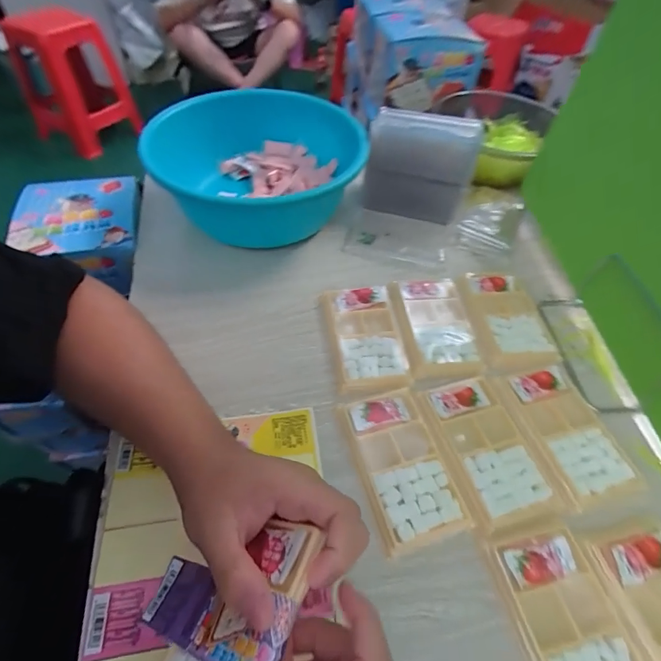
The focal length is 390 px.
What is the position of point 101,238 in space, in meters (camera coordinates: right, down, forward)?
(-0.297, -0.119, 0.512)

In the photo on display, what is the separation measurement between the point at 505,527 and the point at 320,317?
0.270 m

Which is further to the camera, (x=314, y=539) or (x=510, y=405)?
(x=510, y=405)

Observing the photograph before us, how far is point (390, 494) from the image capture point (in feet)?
1.099

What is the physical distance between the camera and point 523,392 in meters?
0.402

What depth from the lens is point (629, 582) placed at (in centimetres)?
30.1

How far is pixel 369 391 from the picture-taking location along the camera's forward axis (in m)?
0.394

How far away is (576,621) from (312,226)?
46.4 cm

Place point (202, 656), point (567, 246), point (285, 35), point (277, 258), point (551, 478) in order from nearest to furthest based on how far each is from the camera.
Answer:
point (202, 656) < point (551, 478) < point (277, 258) < point (567, 246) < point (285, 35)

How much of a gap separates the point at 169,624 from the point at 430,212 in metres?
0.543

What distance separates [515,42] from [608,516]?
2.086 meters

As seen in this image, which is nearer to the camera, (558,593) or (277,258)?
(558,593)

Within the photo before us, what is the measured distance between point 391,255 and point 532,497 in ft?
1.052

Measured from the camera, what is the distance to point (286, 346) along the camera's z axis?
0.437 m

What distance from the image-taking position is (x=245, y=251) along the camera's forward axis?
527mm

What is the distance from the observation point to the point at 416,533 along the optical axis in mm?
317

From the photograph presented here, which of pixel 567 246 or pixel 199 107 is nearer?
pixel 199 107

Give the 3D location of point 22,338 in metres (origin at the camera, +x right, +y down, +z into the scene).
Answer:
(-0.268, 0.007, 0.343)

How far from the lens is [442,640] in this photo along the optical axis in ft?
0.926

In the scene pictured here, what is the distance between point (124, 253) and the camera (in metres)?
0.513

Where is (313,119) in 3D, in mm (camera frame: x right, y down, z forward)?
(-25, -311, 582)

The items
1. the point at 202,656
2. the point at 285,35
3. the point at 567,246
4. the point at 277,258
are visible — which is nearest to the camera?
the point at 202,656

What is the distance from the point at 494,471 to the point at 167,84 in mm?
2804
